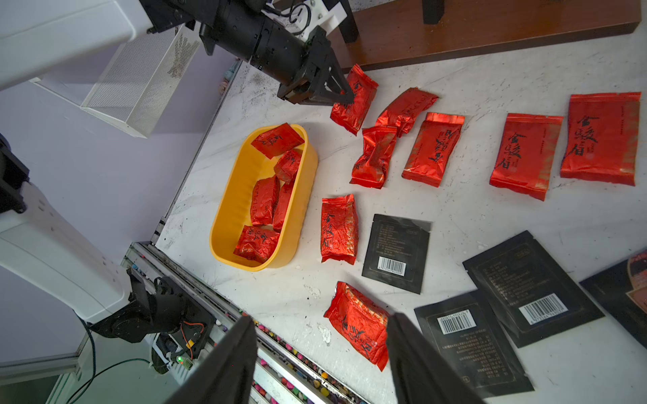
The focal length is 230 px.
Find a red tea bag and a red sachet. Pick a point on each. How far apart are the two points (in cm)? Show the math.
Red tea bag: pixel (531, 132), depth ≈ 28.1 cm
Red sachet: pixel (358, 318), depth ≈ 28.6 cm
Offset across the image ≈ 30.6 cm
Depth offset = 28.6 − 28.1 = 0.5 cm
Distance = √(offset across the image² + depth offset²) = √(30.6² + 0.5²) = 30.6 cm
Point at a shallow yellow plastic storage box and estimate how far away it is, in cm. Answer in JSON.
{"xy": [252, 166], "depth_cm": 47.8}
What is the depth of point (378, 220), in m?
0.34
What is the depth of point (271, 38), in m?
0.27
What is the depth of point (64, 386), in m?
0.56
